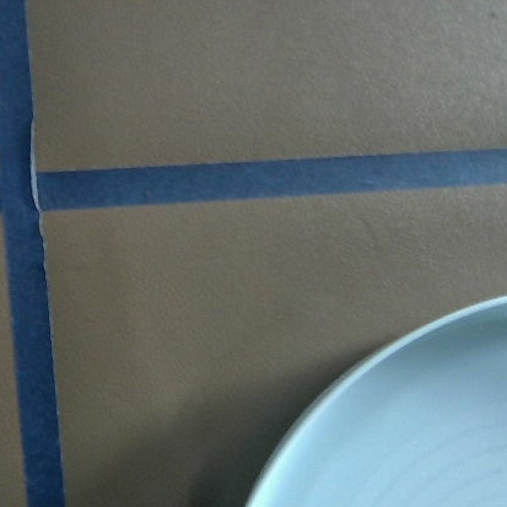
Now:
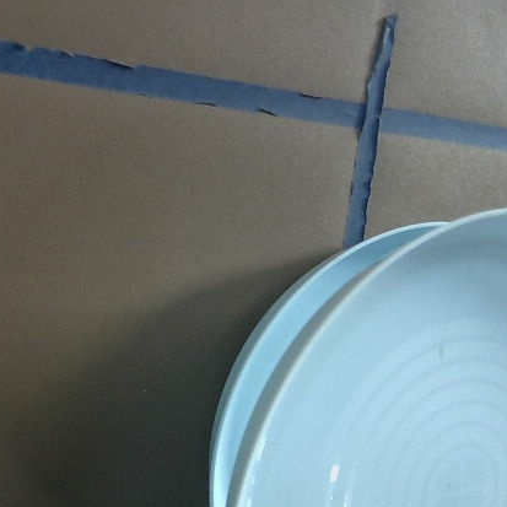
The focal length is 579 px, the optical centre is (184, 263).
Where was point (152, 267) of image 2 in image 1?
out of view
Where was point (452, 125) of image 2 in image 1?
out of view
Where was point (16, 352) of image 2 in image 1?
out of view
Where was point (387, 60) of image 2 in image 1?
out of view
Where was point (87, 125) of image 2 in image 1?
out of view
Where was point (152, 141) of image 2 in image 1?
out of view
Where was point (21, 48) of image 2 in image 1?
out of view
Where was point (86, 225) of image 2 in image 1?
out of view
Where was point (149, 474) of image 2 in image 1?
out of view
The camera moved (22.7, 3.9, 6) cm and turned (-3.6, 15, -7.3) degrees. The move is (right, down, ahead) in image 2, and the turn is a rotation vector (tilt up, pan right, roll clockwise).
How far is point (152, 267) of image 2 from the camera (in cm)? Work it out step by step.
Match in image 1: out of view, so can't triangulate
Estimated depth ~ 19.8 cm
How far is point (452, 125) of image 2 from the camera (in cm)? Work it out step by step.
Match in image 1: out of view, so can't triangulate
Estimated depth ~ 23.2 cm
